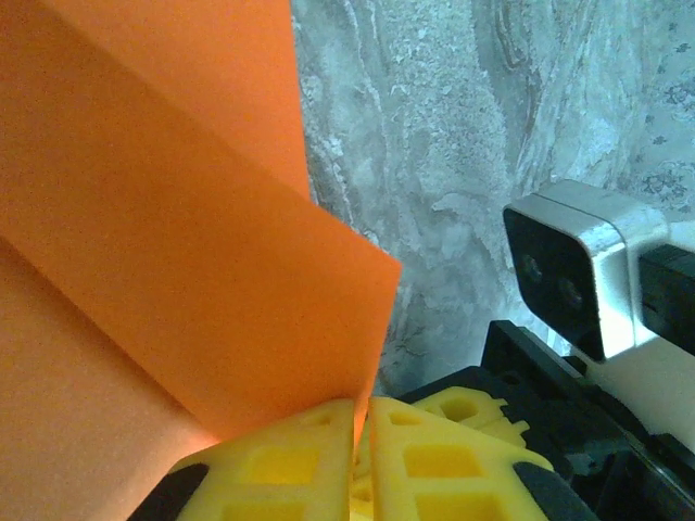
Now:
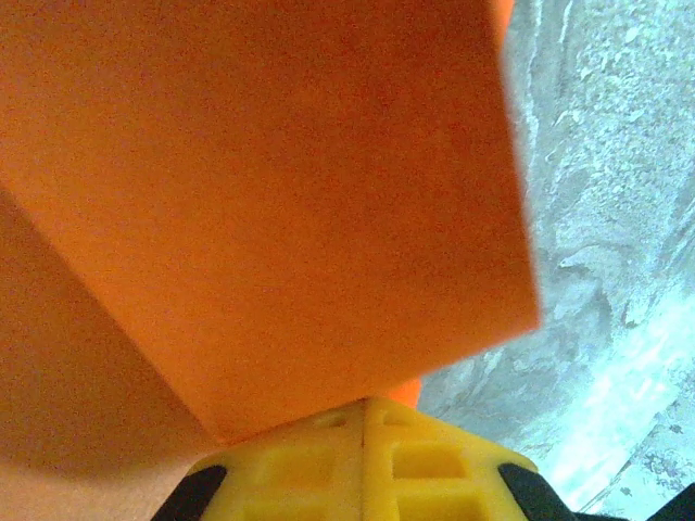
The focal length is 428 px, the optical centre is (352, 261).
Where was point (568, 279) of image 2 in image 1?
[443, 222]
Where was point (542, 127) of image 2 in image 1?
[382, 96]
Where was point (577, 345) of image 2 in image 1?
[473, 287]
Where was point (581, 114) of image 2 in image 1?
[406, 87]
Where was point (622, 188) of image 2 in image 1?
[458, 145]
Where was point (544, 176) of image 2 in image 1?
[395, 133]
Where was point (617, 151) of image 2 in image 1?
[443, 116]
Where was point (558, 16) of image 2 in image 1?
[368, 21]
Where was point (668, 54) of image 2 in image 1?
[452, 47]
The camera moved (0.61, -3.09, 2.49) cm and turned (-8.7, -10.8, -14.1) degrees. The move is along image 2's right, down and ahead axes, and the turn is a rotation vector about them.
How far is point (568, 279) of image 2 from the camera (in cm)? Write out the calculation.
Match in image 1: (443, 222)
Lens distortion: small
Corrected for the turn = (443, 222) rotated by (8.7, 10.8, 14.1) degrees = (550, 187)
Disparity in y = 187 − 279 = -92 px
Pixels from centre = 187 − 261 = -74 px
Depth = (focal length × move down − pixels from centre × move ahead) / disparity = (428 × (-3.09) − (-74) × 2.49) / (-92) = (-1322.52 − (-184.26)) / (-92) = -1138.26 / (-92) = 12.4 cm
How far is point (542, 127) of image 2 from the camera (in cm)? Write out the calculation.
Match in image 1: (382, 96)
Lens distortion: small
Corrected for the turn = (382, 96) rotated by (8.7, 10.8, 14.1) degrees = (523, 32)
Disparity in y = 32 − 127 = -95 px
Pixels from centre = 32 − 261 = -229 px
Depth = (focal length × move down − pixels from centre × move ahead) / disparity = (428 × (-3.09) − (-229) × 2.49) / (-95) = (-1322.52 − (-570.21)) / (-95) = -752.31 / (-95) = 7.9 cm
